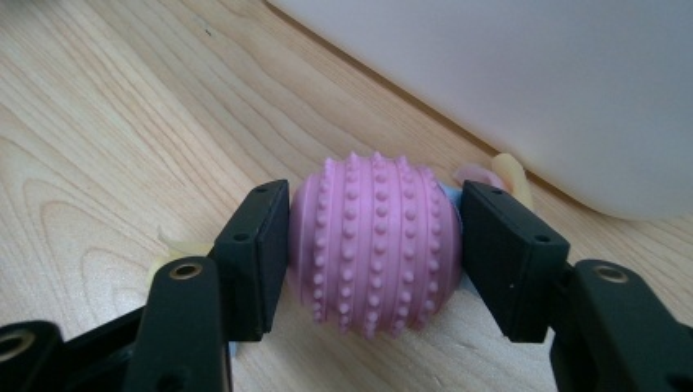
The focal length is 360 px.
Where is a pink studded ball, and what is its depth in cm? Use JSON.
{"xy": [376, 240], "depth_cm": 9.1}
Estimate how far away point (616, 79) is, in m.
0.103
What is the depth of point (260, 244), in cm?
7.5
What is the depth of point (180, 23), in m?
0.191
